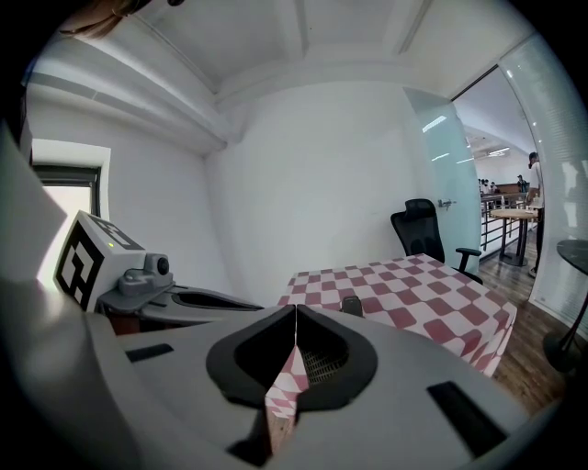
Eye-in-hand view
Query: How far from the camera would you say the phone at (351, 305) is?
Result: 35.9 cm
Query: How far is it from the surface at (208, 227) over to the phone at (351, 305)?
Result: 148.3 cm
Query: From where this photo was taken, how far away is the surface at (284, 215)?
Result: 131.5 cm
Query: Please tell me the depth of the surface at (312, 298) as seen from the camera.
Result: 53.0 cm
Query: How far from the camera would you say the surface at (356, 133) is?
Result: 109.6 cm
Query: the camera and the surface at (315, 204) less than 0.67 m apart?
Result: No
